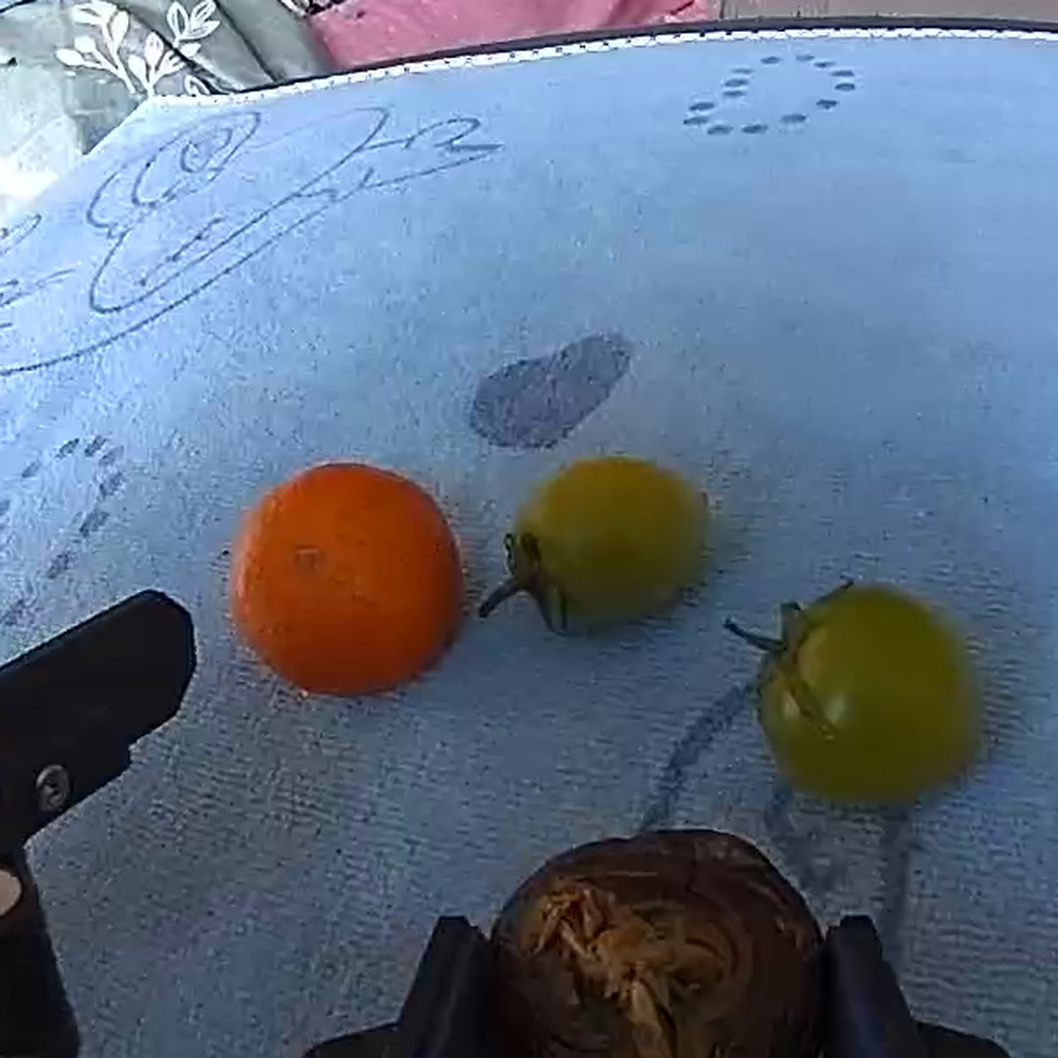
<question>In a y-up frame laid over the photo, is the y component of the offset vector from the dark brown fruit @ [652, 967] toward the orange @ [350, 570] negative or positive?</question>
<answer>Positive.</answer>
<question>After a quarter turn clockwise, is the orange @ [350, 570] above or below the dark brown fruit @ [652, 967]?</question>
<answer>Above.</answer>
<question>If the image is rotated 180 degrees, which side of the dark brown fruit @ [652, 967] does the orange @ [350, 570] end up on: right or left?</question>
<answer>Right.</answer>
<question>Which statement about distance from the camera is true: the dark brown fruit @ [652, 967] is nearer or the orange @ [350, 570] is nearer?</question>
<answer>The dark brown fruit is nearer.</answer>
